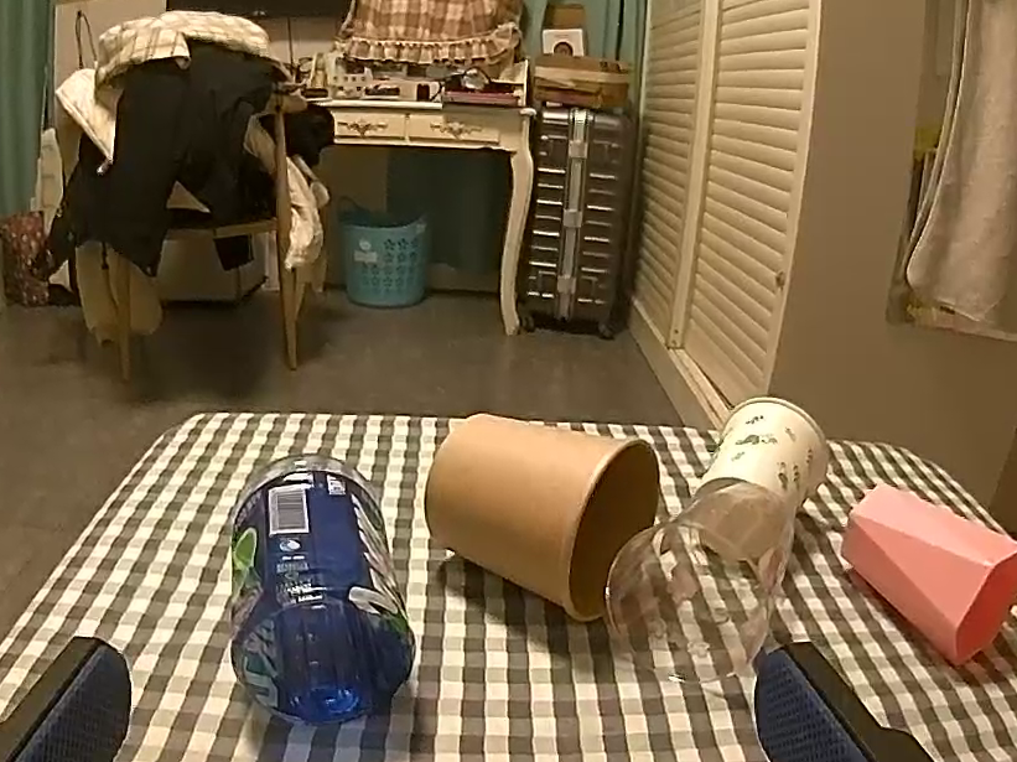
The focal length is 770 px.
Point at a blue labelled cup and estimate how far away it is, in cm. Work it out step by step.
Location: (323, 584)
Edges: (227, 612), (395, 574)
Size in pixels = sqrt((395 - 227)^2 + (612 - 574)^2) = 172 px
Physical size ≈ 6.6 cm
Distance = focal length * physical size / size in pixels = 770 * 6.6 / 172 = 29.5 cm
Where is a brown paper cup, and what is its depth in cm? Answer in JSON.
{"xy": [543, 512], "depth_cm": 32.2}
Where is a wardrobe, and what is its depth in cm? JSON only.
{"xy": [730, 76], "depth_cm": 161.8}
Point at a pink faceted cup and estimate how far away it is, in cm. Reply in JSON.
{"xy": [933, 566], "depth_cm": 31.5}
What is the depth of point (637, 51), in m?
2.384
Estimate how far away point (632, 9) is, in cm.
231.9
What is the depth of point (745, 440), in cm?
40.5
